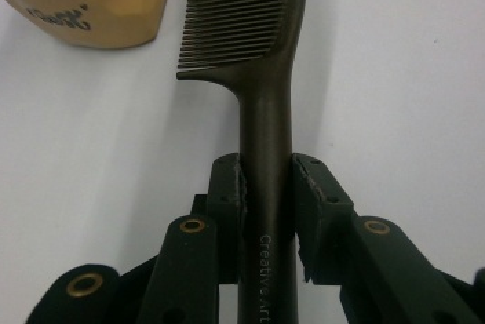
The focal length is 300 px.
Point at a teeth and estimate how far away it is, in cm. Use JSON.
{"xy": [233, 29], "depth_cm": 10.2}
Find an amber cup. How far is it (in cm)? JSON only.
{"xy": [88, 18], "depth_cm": 14.2}
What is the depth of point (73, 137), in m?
0.170
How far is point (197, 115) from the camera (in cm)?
15.9
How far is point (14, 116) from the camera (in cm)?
17.9
